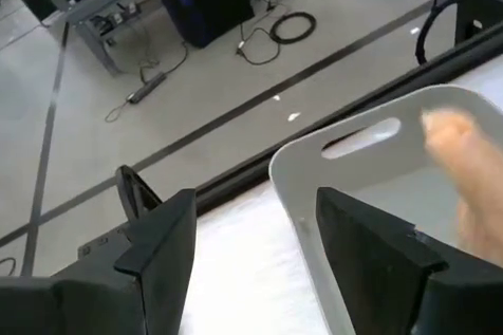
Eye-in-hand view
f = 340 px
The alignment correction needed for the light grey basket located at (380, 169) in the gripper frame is 4.6 inches right and 2.1 inches down.
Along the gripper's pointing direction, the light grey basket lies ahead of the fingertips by 6.1 inches.
